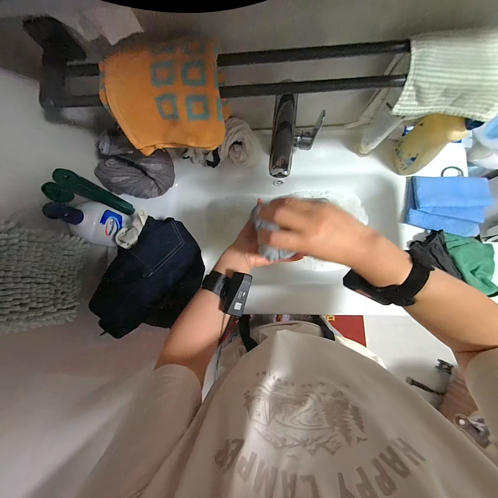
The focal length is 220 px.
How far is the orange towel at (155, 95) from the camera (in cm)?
34.0
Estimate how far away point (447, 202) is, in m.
0.502
